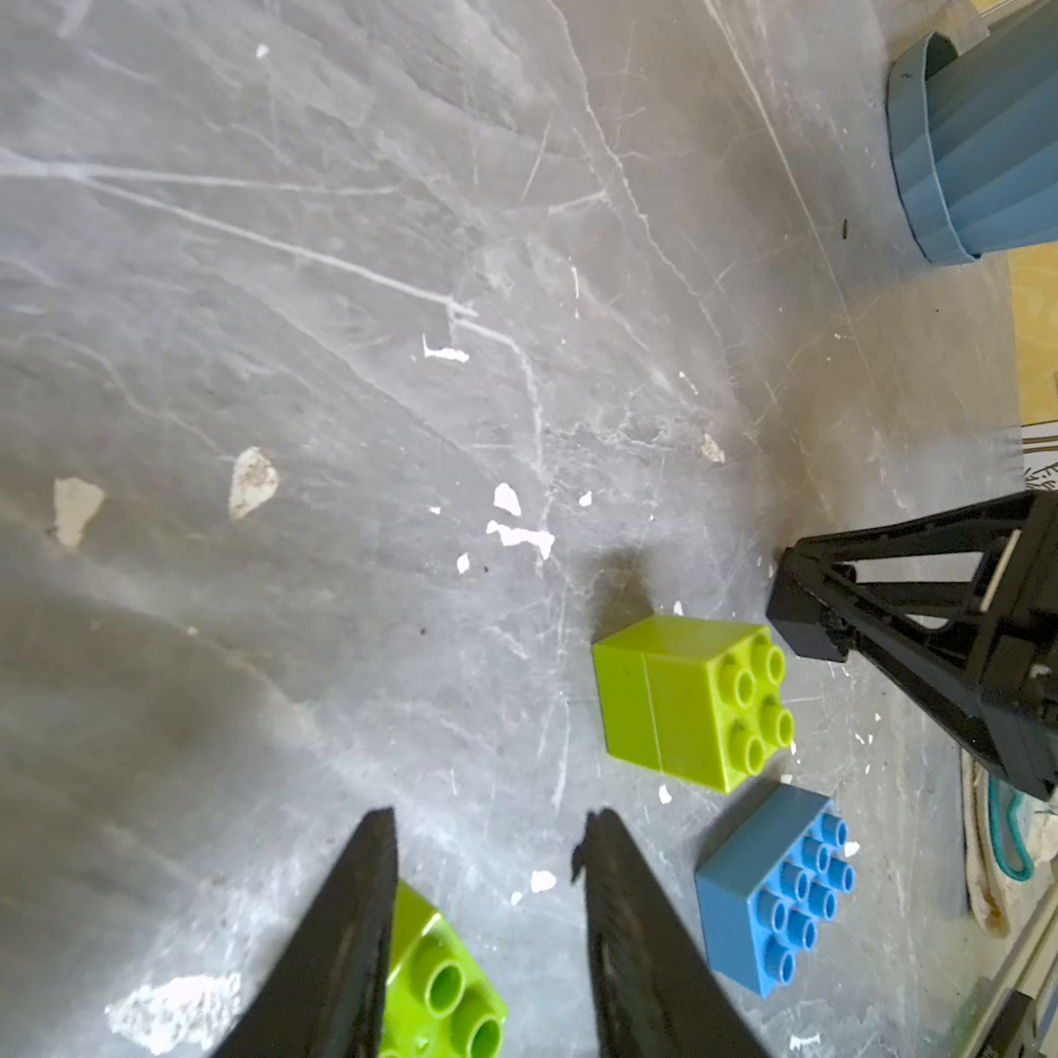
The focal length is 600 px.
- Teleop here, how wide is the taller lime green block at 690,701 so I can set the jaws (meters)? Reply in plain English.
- For the taller lime green block at 690,701, the width is 0.048 meters.
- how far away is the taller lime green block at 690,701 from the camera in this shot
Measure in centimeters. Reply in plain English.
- The depth of the taller lime green block at 690,701 is 15.1 centimeters.
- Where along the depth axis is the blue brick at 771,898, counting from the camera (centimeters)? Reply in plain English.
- From where the picture was taken, the blue brick at 771,898 is about 19.0 centimeters away.
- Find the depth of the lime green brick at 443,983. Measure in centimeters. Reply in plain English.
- In camera coordinates, the lime green brick at 443,983 has a depth of 11.7 centimeters.
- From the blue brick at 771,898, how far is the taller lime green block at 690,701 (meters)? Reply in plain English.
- Between the blue brick at 771,898 and the taller lime green block at 690,701, the distance is 0.089 meters.
